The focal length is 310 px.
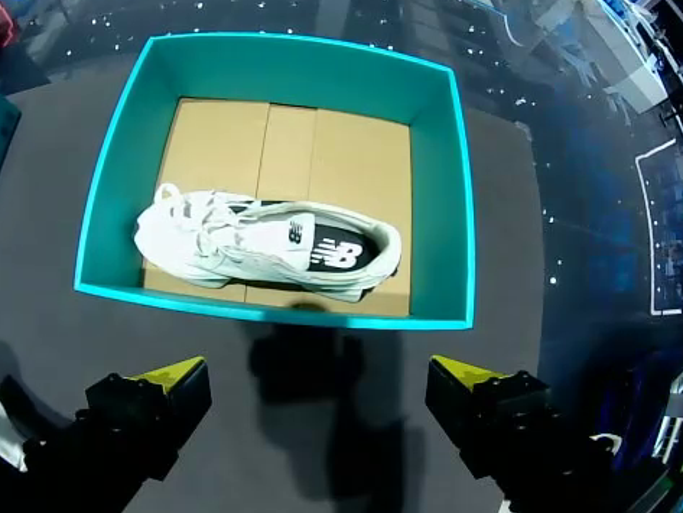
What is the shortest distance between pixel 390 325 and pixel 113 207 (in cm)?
29.6

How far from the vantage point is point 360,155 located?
0.411 meters

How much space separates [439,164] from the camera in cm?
33.9

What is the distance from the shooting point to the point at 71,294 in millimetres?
308

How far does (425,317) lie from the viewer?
35.0 centimetres

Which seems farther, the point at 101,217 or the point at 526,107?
the point at 526,107

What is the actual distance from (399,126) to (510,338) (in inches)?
14.84

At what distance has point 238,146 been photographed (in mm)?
378

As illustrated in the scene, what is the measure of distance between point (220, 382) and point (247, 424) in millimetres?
66

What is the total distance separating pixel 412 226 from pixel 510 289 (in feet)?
0.667

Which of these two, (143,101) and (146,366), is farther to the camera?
(146,366)

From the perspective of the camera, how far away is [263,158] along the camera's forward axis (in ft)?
1.256

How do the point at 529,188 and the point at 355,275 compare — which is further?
the point at 529,188

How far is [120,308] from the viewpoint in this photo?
0.324 meters

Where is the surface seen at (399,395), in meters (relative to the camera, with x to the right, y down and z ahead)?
(0.081, 0.188, 0.382)

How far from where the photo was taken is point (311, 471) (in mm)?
343

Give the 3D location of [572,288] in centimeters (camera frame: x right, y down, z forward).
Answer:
(45.9, 6.3, 47.8)
